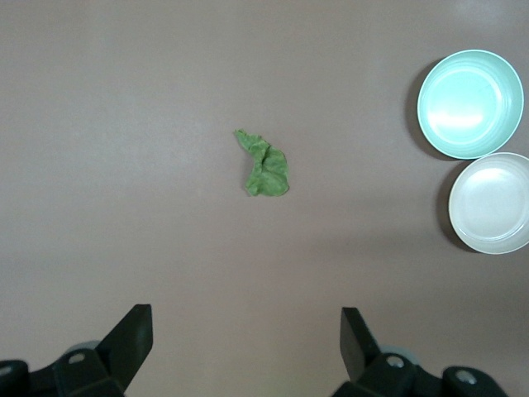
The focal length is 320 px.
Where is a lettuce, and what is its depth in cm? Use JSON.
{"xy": [266, 167], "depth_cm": 61.4}
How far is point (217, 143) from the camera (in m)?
0.622
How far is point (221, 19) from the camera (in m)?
0.596
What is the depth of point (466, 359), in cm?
67.2
